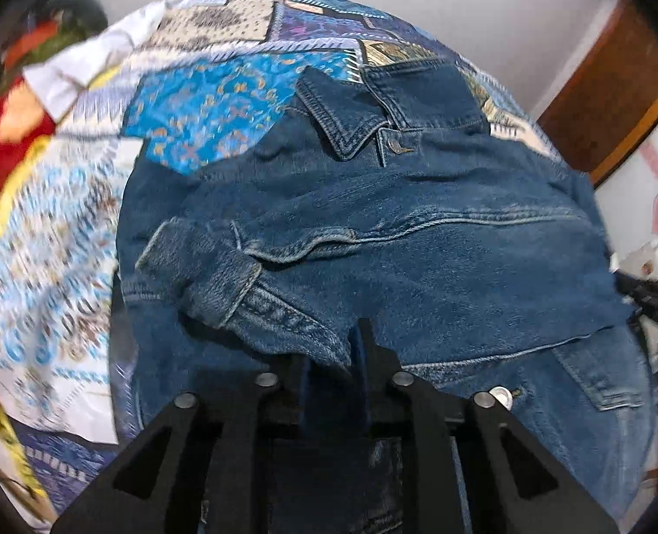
depth of the spot at pixel (242, 303)	11.4 centimetres.
the jacket seen at (377, 242) depth from viewpoint	14.4 centimetres.
distance to the patchwork bedspread seen at (202, 111) minus distance to the spot at pixel (230, 313)	10.8 centimetres.
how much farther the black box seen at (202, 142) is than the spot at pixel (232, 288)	Not in frame.
